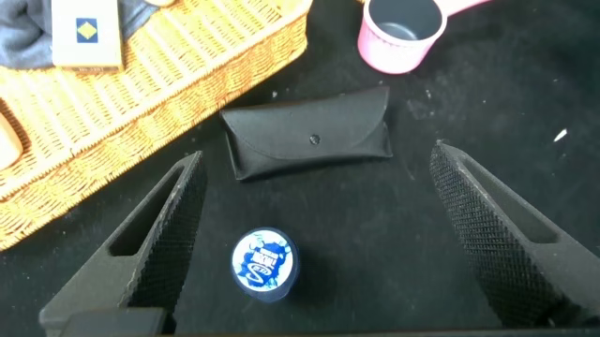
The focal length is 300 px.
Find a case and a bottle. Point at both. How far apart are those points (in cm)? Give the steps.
Case: pixel (309, 145), depth ≈ 29.3 cm
Bottle: pixel (264, 265), depth ≈ 20.5 cm
Gap across the image ≈ 9.4 cm
Depth gap = 29.3 - 20.5 = 8.8 cm
Total distance = sqrt(gap across the image^2 + depth gap^2) = sqrt(9.4^2 + 8.8^2) = 12.9 cm
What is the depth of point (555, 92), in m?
0.352
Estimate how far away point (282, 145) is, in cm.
29.3
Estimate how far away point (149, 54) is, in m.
0.352
